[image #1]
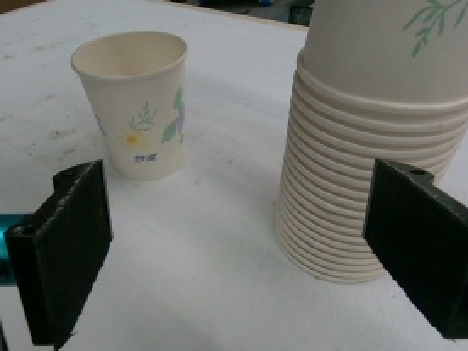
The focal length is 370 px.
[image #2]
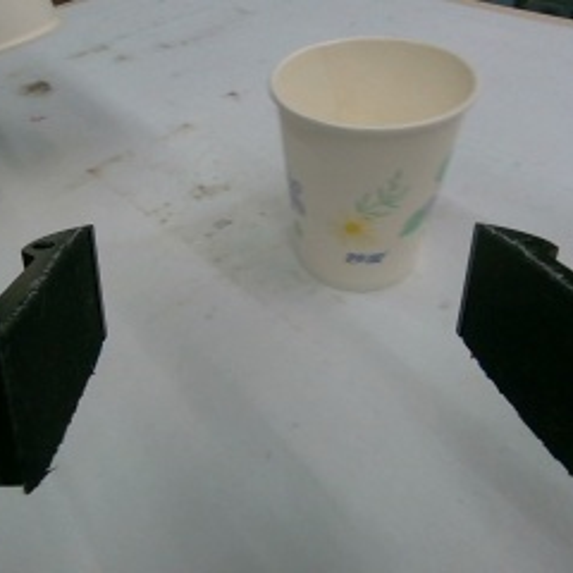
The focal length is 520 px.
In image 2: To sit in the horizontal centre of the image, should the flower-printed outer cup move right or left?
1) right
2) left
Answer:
2
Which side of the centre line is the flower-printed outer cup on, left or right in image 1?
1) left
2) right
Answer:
1
